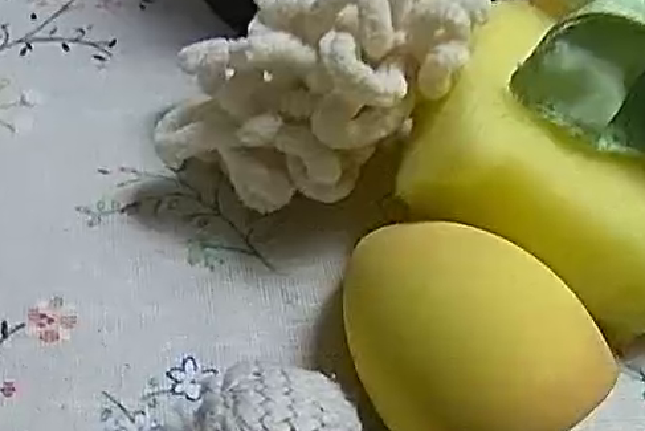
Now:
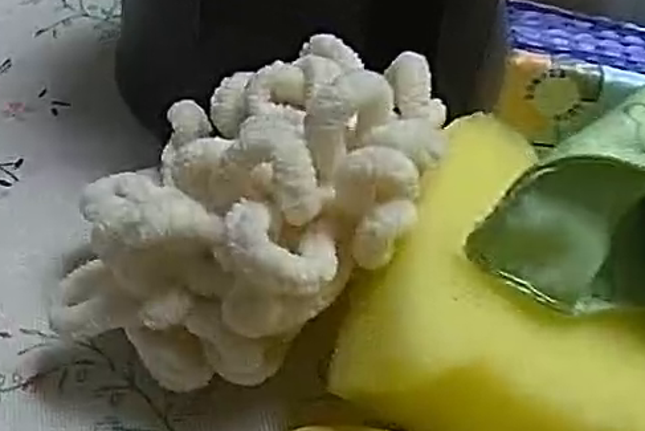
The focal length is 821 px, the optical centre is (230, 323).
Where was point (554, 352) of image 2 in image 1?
[581, 171]
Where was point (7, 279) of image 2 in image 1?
[105, 130]
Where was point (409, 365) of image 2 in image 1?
[466, 157]
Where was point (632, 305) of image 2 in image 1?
[644, 153]
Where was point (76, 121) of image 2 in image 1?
[161, 15]
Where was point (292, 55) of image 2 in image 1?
out of view
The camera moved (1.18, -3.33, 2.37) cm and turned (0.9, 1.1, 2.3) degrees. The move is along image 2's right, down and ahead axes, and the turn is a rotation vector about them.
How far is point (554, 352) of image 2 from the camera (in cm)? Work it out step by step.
Same point in image 1: (581, 171)
Lens distortion: too large to triangulate
Depth by eye ~ 12.1 cm
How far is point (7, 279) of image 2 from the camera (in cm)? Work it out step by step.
Same point in image 1: (105, 130)
Lens distortion: small
With the camera's turn undone = (105, 130) rotated by (-0.9, -1.1, -2.3) degrees = (82, 148)
Disparity in y = 148 - 279 = -131 px
Pixels from centre = 148 - 323 = -175 px
Depth = (focal length * move down - pixels from centre * move ahead) / disparity = (821 * (-3.33) - (-175) * 2.37) / (-131) = (-2733.93 - (-414.75)) / (-131) = -2319.18 / (-131) = 17.7 cm
